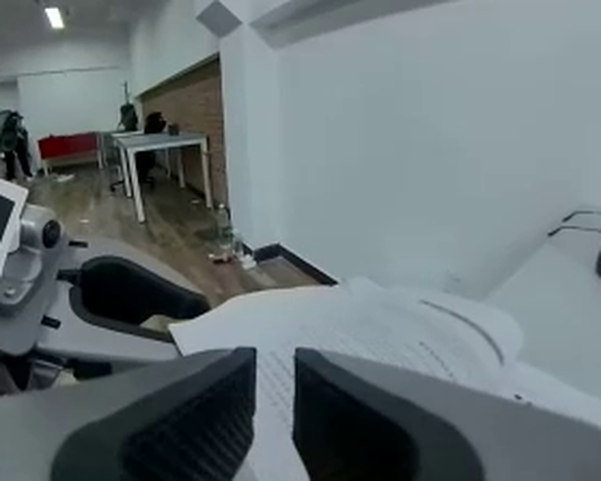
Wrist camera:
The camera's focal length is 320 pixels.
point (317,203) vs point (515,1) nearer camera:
point (515,1)
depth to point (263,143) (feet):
6
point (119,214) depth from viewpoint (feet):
10
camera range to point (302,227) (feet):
6
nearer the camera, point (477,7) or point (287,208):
point (477,7)
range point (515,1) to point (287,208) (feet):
5
